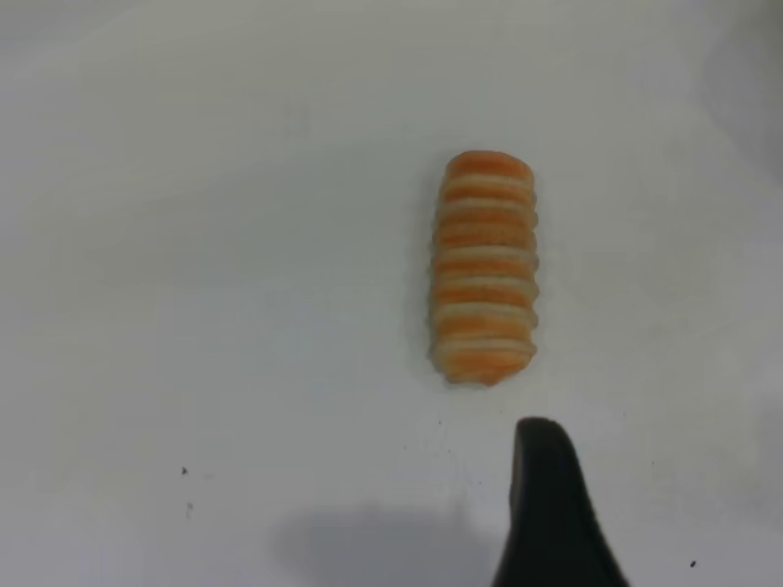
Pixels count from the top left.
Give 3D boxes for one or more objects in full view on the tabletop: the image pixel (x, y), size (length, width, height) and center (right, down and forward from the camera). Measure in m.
1. orange ridged bread roll: [485, 262]; [0.145, 0.062, 0.041]; [0.057, -0.015, 0.468] m

